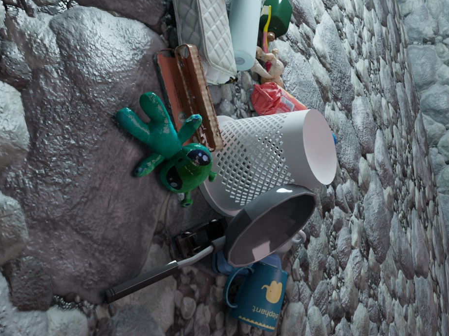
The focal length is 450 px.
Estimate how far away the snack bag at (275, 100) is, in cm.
102.3
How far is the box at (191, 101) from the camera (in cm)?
74.3
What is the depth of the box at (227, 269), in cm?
85.6
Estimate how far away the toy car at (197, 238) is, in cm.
72.7
